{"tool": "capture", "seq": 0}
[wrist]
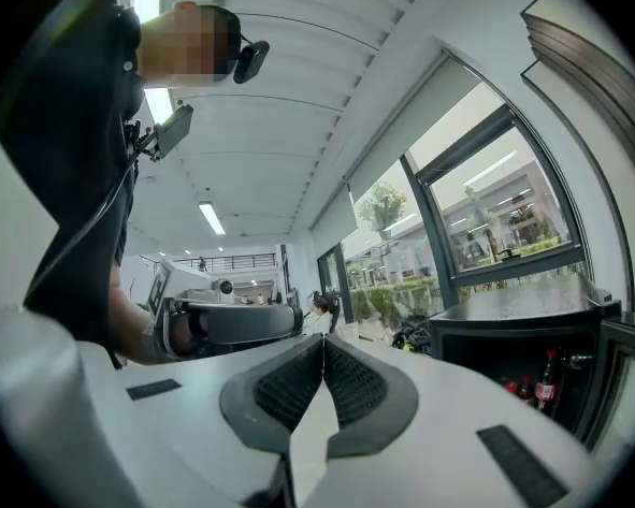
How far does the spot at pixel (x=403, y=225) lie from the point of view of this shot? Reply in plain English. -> Estimated at 1.37 meters.
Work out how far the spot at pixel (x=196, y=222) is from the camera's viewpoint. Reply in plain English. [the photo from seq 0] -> 2.77 meters or so.
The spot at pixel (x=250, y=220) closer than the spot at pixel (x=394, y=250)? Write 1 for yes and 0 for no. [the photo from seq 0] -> 0
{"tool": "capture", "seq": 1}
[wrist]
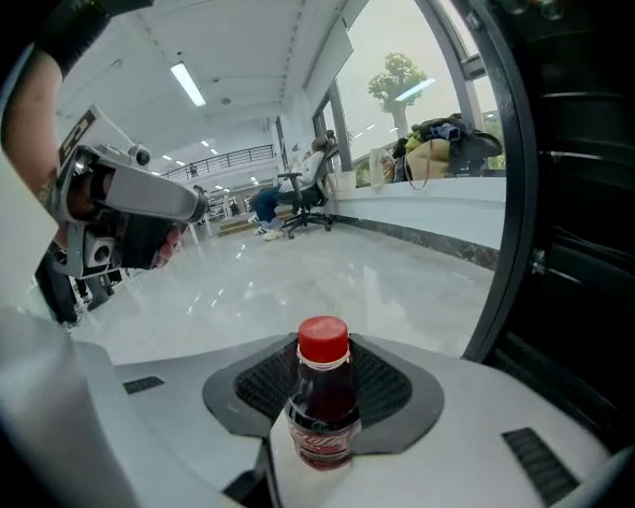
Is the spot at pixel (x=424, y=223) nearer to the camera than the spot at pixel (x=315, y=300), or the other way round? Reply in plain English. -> Closer: the spot at pixel (x=315, y=300)
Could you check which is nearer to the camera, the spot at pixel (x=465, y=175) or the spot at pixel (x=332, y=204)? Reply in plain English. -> Going with the spot at pixel (x=465, y=175).
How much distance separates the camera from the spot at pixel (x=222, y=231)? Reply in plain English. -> Estimated at 3.01 meters.
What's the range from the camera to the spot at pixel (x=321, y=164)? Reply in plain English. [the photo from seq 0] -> About 2.04 meters.
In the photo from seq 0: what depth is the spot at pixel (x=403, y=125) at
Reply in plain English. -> Around 1.07 meters.
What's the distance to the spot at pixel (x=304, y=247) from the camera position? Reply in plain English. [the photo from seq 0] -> The depth is 3.42 meters.
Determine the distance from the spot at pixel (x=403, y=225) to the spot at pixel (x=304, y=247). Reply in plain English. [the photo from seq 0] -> I'd say 2.31 meters.
